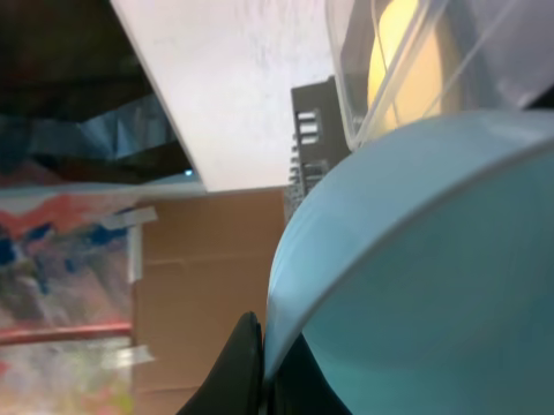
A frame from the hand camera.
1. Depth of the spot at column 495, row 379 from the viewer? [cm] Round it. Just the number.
13
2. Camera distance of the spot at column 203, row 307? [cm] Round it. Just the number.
117
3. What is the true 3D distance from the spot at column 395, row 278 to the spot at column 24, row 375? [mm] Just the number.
1394
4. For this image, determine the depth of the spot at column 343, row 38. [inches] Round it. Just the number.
25
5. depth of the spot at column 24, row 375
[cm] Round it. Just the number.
113
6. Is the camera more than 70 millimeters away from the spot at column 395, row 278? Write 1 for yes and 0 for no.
1
